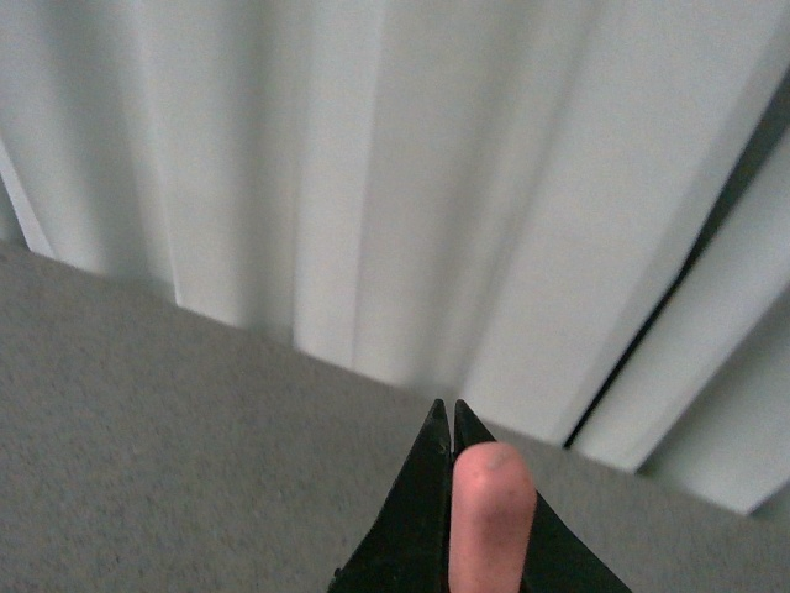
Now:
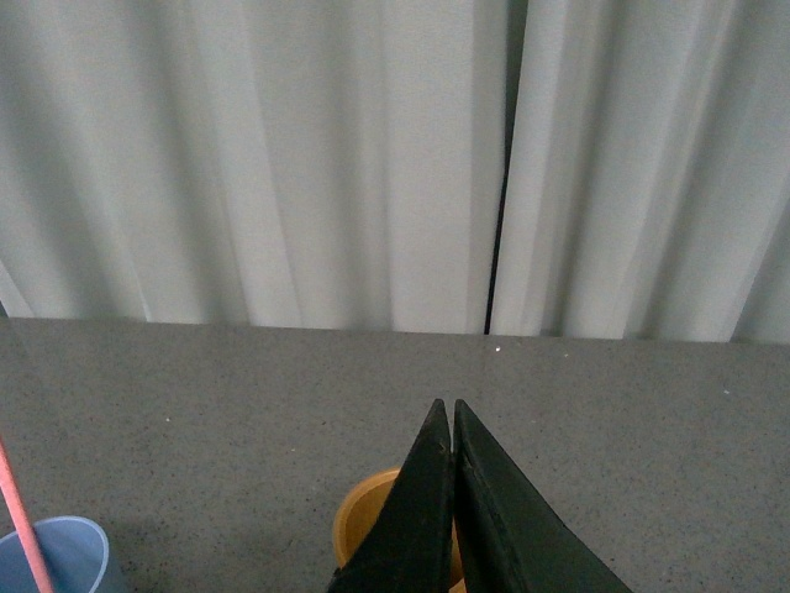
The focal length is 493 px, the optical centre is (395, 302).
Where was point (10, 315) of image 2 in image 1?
[31, 249]
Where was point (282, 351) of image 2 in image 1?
[319, 401]
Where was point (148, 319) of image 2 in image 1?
[177, 301]
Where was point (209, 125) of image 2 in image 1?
[299, 102]
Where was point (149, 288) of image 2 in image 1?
[185, 272]
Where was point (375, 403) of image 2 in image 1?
hidden
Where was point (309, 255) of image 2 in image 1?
[384, 298]
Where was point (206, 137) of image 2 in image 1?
[292, 115]
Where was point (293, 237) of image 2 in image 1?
[369, 274]
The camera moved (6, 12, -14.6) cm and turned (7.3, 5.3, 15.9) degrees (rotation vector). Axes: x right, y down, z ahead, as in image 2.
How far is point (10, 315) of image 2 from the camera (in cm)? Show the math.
Same point in image 1: (31, 249)
Lens distortion: small
Without the rotation = (31, 249) rotated by (-7.3, -5.3, -15.9) degrees = (-39, 427)
Shift in y = 427 - 315 = 112 px
Pixels from centre = 427 - 302 = 125 px
Depth = (focal length × move down - pixels from centre × move ahead) / shift = (493 × 12 - 125 × (-14.6)) / 112 = (5916 - (-1825)) / 112 = 7741 / 112 = 69.1 cm
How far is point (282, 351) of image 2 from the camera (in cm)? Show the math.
Same point in image 1: (319, 401)
Lens distortion: small
Without the rotation = (319, 401) rotated by (-7.3, -5.3, -15.9) degrees = (309, 495)
Shift in y = 495 - 351 = 144 px
Pixels from centre = 495 - 302 = 193 px
Depth = (focal length × move down - pixels from centre × move ahead) / shift = (493 × 12 - 193 × (-14.6)) / 144 = (5916 - (-2817.8)) / 144 = 8733.8 / 144 = 60.7 cm
